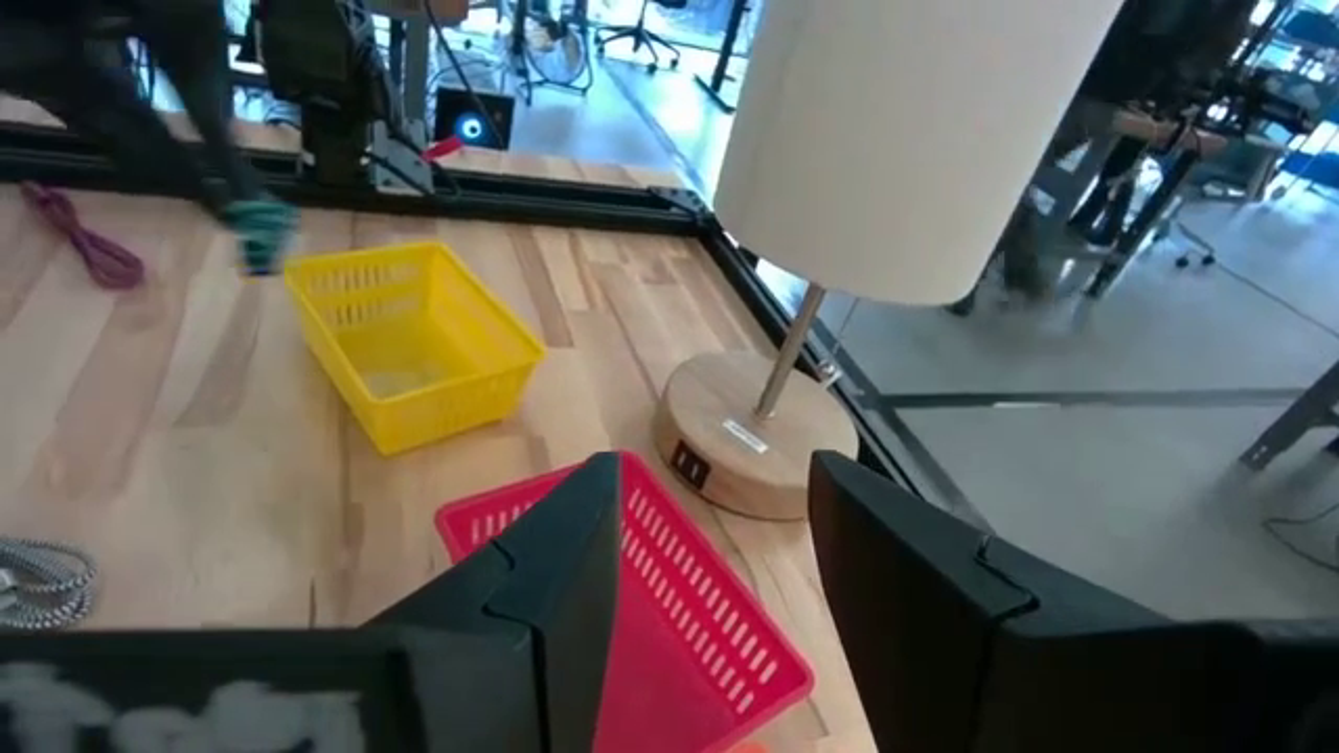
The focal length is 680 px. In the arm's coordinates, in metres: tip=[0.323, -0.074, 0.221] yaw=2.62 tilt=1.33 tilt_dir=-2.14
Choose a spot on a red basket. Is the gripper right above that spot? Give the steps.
Red basket: at (708, 672)
Spot straight below the gripper: below the image
Offset right in the image ≈ 0.056 m
Offset up in the image ≈ 0.111 m
Image right, in the arm's axes = (cos(yaw), sin(yaw)) = (cos(2.62), sin(2.62)) = (-0.867, 0.498)
Image up, in the arm's axes = (-sin(yaw), cos(yaw)) = (-0.498, -0.867)
Move = offset right × image right + offset up × image up = 0.056 × (-0.867, 0.498) + 0.111 × (-0.498, -0.867) = (-0.104, -0.068) m
New position = tip + move = (0.323, -0.074) + (-0.104, -0.068) = (0.219, -0.142) m
Distance to move = √((-0.104)² + (-0.068)²) = 0.124 m
Lined up (within 0.02 m)? 0.124 ≥ 0.02, so no
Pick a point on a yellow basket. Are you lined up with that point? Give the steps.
Yellow basket: at (425, 352)
Spot straight below the gripper: below the image
Offset right in the image ≈ -0.142 m
Offset up in the image ≈ 0.327 m
Image right, in the arm's axes = (cos(yaw), sin(yaw)) = (cos(2.62), sin(2.62)) = (-0.867, 0.498)
Image up, in the arm's axes = (-sin(yaw), cos(yaw)) = (-0.498, -0.867)
Move = offset right × image right + offset up × image up = -0.142 × (-0.867, 0.498) + 0.327 × (-0.498, -0.867) = (-0.040, -0.354) m
New position = tip + move = (0.323, -0.074) + (-0.040, -0.354) = (0.283, -0.428) m
Distance to move = √((-0.040)² + (-0.354)²) = 0.356 m
Lined up (within 0.02 m)? 0.356 ≥ 0.02, so no
